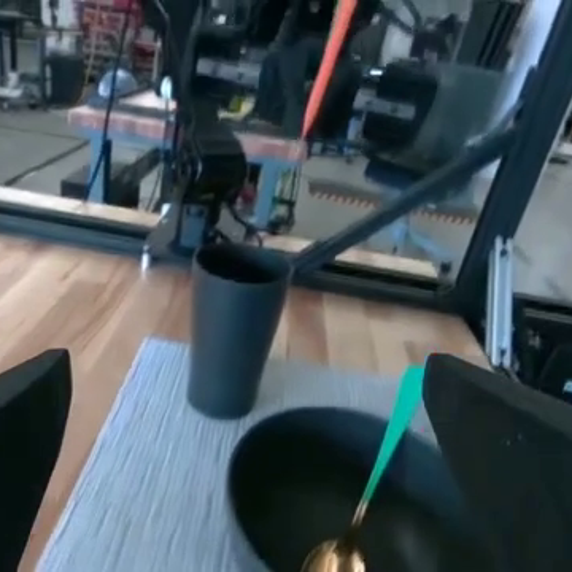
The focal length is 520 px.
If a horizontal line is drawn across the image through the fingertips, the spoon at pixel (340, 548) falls below it.
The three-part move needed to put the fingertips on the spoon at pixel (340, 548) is 6.5 cm right, 19.1 cm down and 13.5 cm forward.
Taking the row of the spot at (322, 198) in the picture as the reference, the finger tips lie below it.
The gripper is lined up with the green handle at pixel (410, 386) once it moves 11.5 cm right and 11.3 cm down.
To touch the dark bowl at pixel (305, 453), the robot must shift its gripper 5.1 cm right, 16.0 cm down and 18.4 cm forward.
